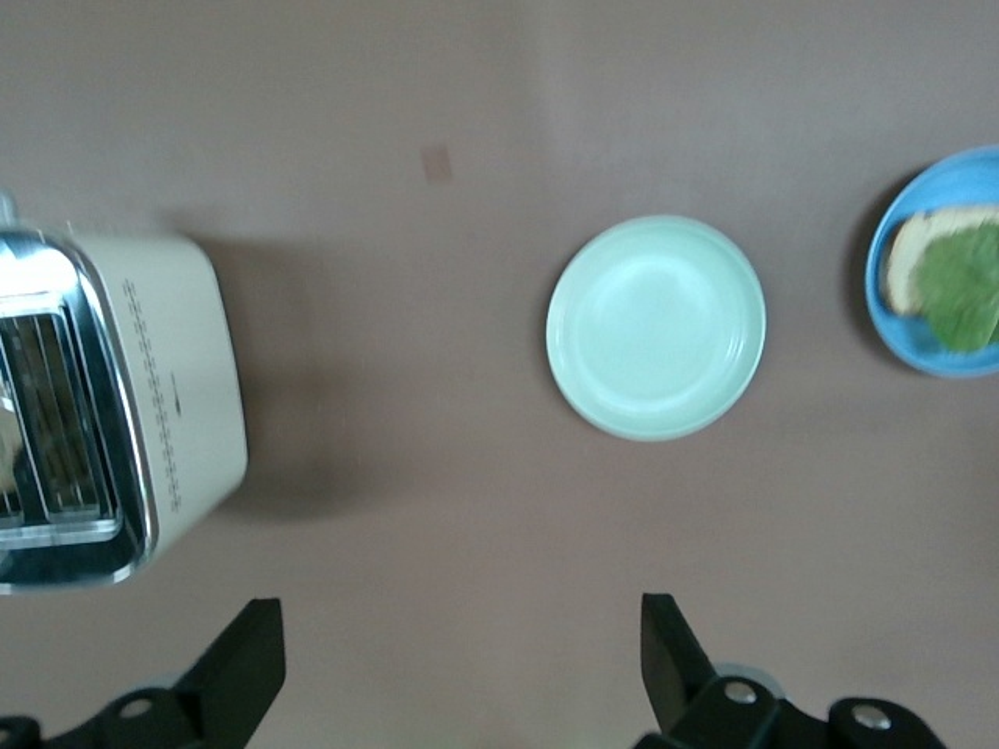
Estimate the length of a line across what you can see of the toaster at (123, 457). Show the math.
Real size ~ 24.5 cm
Endpoints: (123, 237), (123, 579)
Size in pixels = 579 - 237 = 342 px
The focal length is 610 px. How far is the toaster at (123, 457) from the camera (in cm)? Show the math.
Distance from the camera = focal length * real size / size in pixels = 610 * 24.5 / 342 = 43.7 cm
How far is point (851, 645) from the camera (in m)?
0.642
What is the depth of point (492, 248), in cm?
55.3
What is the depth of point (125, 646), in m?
0.637
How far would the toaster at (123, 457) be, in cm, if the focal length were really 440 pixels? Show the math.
Distance from the camera = focal length * real size / size in pixels = 440 * 24.5 / 342 = 31.5 cm
